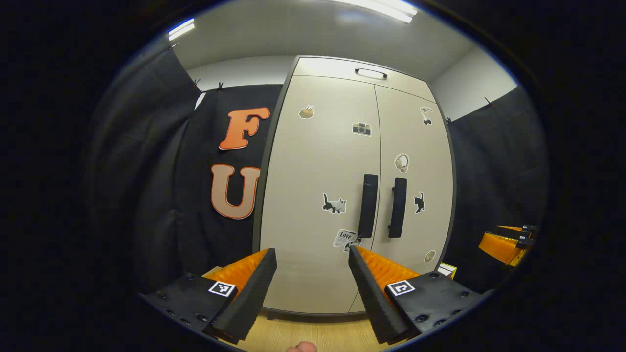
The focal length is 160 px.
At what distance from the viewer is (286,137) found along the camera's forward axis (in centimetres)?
39.4

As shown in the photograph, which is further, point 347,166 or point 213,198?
point 213,198

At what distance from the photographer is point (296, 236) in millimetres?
352

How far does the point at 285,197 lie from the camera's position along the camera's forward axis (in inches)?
14.52

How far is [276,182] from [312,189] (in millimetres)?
91

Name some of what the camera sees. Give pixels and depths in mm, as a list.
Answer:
- shoe cabinet [357,195]: 365 mm

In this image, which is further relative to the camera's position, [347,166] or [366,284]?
[347,166]

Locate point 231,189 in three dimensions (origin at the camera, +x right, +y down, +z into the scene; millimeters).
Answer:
(-499, 77, 859)

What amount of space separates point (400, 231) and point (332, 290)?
0.840 ft

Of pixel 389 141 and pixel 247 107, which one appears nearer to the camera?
pixel 389 141

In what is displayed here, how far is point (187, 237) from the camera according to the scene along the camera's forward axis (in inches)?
32.35

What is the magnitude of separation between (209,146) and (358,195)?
3.457 ft

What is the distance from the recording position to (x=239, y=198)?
85.1cm

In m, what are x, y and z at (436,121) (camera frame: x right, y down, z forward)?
(0.429, -0.227, 0.384)

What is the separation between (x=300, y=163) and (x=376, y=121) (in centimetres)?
25.9

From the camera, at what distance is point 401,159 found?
376 millimetres

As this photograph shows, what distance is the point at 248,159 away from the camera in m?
0.887

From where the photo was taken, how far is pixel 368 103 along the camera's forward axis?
0.407 metres
